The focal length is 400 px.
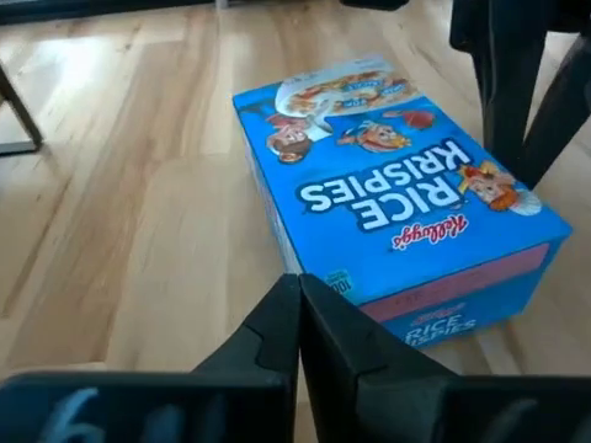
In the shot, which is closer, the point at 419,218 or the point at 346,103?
the point at 419,218

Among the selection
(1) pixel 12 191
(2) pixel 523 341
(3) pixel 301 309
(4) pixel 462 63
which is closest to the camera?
(3) pixel 301 309

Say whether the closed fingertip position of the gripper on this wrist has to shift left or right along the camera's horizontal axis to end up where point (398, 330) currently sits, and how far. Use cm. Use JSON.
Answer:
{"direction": "right", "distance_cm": 2.8}

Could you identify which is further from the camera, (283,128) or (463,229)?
(283,128)

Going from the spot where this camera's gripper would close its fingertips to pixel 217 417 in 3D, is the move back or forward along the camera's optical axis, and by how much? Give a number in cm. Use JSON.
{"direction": "back", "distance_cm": 7.5}

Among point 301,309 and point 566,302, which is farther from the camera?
point 566,302

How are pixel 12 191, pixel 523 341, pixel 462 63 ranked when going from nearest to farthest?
1. pixel 523 341
2. pixel 12 191
3. pixel 462 63

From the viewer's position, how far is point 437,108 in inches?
6.19

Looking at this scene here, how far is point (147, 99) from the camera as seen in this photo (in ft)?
0.890

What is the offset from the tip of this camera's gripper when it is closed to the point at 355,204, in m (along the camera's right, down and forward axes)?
(0.016, -0.025, 0.017)

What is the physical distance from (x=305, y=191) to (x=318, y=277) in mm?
34

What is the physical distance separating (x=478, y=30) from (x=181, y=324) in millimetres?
154

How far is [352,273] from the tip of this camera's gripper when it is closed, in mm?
14

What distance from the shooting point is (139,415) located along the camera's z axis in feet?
0.113

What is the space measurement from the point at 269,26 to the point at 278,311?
32.6 cm

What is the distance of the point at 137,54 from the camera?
322 millimetres

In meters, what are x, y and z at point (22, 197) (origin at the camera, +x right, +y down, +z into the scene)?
(-0.148, -0.013, 0.205)

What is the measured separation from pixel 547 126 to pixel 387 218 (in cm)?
6.1

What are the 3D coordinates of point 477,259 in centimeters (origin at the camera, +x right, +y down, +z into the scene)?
(4.9, 1.0, 11.1)

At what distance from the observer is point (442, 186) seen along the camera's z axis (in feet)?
0.424

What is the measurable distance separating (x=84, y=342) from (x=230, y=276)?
0.062m

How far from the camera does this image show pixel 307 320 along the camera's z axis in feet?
0.284

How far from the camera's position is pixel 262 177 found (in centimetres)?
14.9

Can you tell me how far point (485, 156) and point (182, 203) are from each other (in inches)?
5.28

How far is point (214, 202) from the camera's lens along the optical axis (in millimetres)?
196

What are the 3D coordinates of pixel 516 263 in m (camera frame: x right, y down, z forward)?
(0.062, 0.012, 0.116)

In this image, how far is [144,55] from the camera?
0.319 m
